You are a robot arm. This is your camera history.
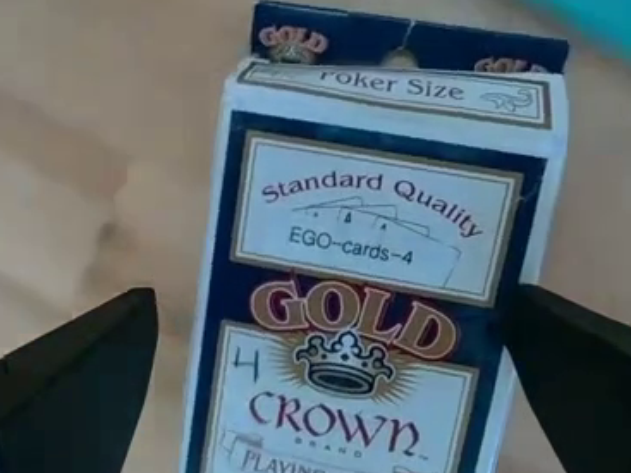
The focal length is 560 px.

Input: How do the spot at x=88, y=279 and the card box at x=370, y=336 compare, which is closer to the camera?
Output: the card box at x=370, y=336
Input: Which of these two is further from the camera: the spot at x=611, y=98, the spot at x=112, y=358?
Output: the spot at x=611, y=98
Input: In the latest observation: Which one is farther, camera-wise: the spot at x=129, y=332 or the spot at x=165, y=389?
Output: the spot at x=165, y=389
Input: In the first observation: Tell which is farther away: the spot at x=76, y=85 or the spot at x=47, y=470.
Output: the spot at x=76, y=85
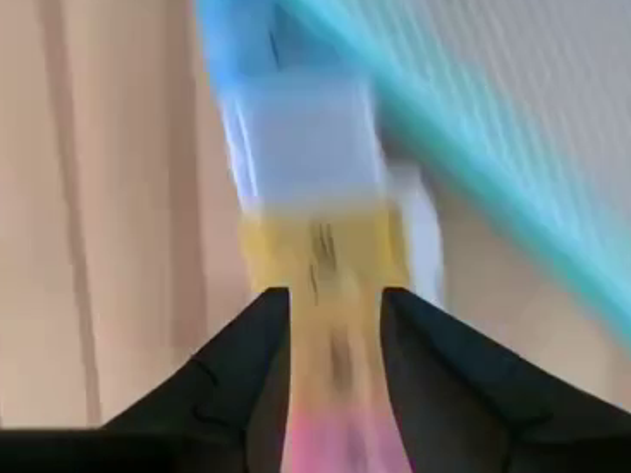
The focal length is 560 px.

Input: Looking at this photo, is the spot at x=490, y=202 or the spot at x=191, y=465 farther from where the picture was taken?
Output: the spot at x=490, y=202
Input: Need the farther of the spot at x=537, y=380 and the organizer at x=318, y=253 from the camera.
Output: the organizer at x=318, y=253
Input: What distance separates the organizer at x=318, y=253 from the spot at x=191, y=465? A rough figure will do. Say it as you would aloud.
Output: one hundred twenty millimetres
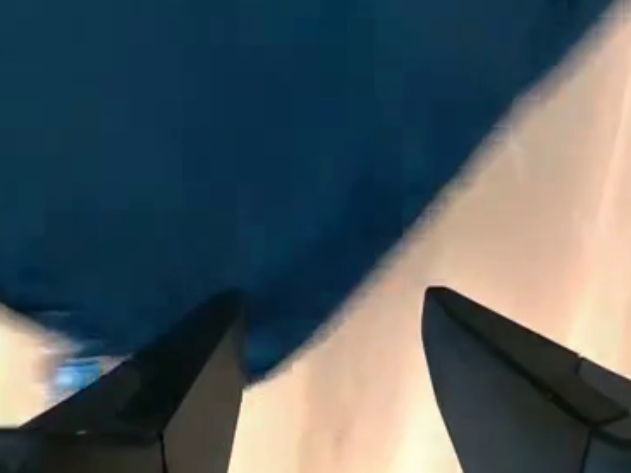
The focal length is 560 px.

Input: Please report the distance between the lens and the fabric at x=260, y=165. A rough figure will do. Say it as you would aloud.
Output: one hundred eighty-nine millimetres
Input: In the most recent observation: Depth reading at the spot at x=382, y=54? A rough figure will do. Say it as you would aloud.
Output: one hundred eighty-one millimetres
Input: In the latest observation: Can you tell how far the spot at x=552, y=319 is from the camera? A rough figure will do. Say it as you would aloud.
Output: two hundred one millimetres
